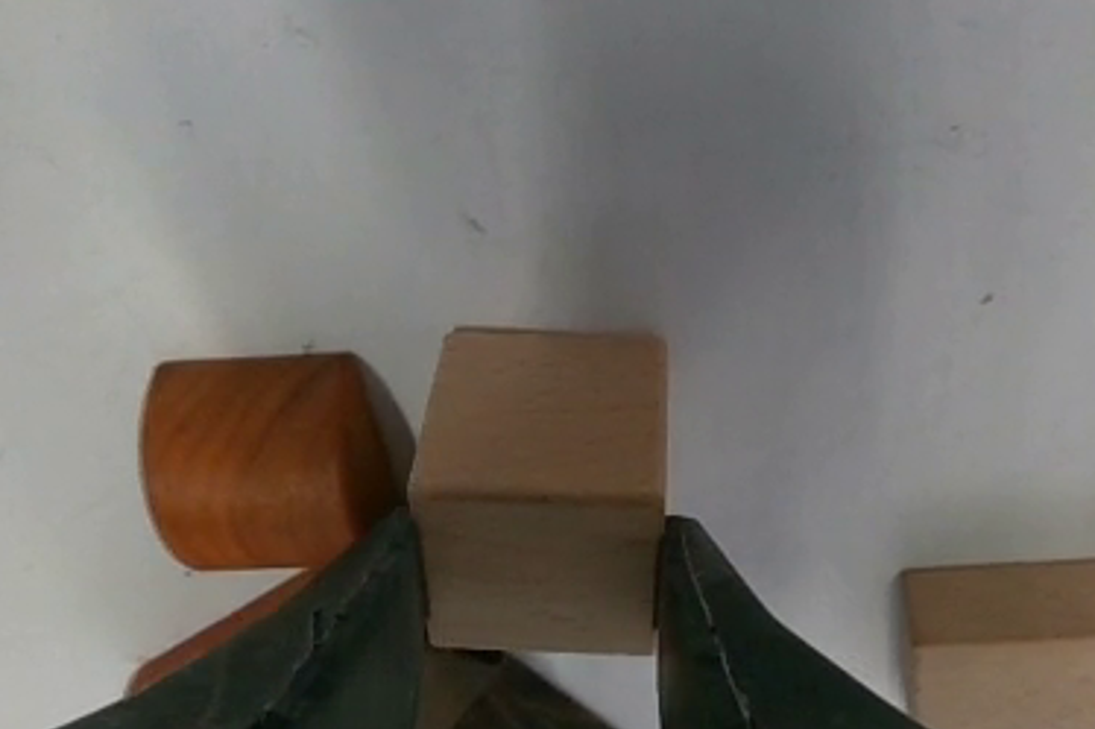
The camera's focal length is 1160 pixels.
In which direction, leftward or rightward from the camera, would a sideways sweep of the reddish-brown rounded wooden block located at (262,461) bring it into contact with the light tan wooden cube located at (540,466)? Rightward
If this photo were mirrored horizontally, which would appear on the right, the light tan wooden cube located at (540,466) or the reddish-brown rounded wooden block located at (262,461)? The reddish-brown rounded wooden block
